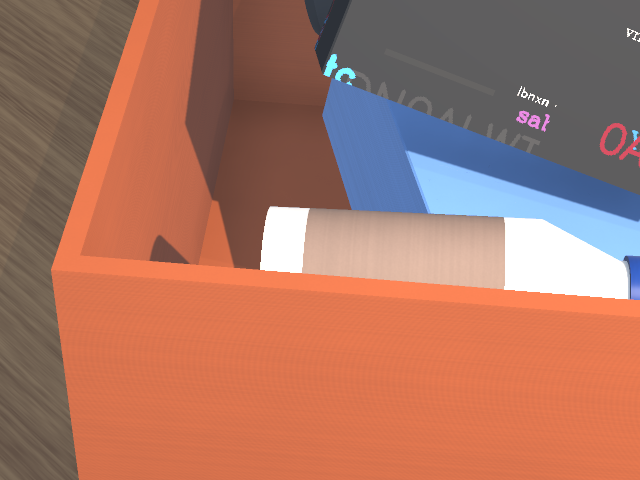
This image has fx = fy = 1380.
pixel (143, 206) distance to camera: 57 centimeters
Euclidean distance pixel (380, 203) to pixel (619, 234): 11 centimeters
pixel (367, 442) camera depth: 49 centimeters
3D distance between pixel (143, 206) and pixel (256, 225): 23 centimeters
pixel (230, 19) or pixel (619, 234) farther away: Pixel (230, 19)
